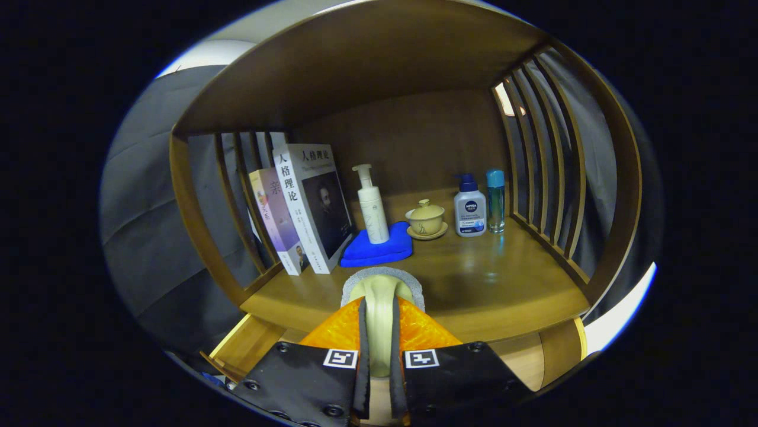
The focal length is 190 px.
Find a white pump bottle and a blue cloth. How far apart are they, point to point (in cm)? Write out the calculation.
White pump bottle: at (369, 197), depth ~ 36.6 cm
Blue cloth: at (364, 254), depth ~ 34.1 cm
Difference in the image plane ~ 11.9 cm
Depth difference = 36.6 - 34.1 = 2.5 cm
Straight-line distance = sqrt(difference in the image plane**2 + depth difference**2) = sqrt(11.9**2 + 2.5**2) = 12.2 cm
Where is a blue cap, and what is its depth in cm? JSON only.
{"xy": [495, 177], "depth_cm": 30.0}
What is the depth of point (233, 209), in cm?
27.7
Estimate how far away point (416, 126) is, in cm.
38.3
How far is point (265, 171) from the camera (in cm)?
28.7
